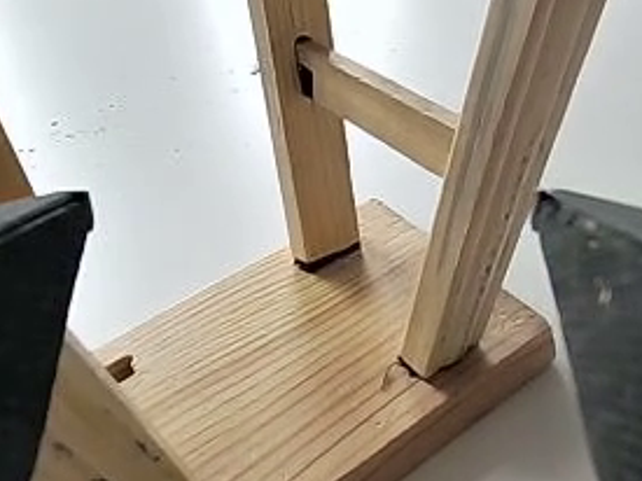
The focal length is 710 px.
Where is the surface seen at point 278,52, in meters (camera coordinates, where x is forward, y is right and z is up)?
(0.301, -0.018, 0.082)

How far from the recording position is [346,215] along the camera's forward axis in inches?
13.99

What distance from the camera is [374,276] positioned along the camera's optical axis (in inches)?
14.18

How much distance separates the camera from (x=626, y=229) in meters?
0.08

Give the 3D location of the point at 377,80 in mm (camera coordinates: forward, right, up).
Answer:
(275, 22, 63)

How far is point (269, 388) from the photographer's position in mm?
314

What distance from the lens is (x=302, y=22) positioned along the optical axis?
298 millimetres

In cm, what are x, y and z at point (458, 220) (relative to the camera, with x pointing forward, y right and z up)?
(23.0, 4.5, 0.7)

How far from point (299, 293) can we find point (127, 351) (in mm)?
87

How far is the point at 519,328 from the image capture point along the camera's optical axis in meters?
0.31

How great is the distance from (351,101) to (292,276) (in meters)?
0.12

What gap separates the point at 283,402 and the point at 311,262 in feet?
0.27

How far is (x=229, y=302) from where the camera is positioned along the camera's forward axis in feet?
1.19

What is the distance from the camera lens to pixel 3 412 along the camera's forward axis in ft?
0.27

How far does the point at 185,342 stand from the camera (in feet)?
1.14
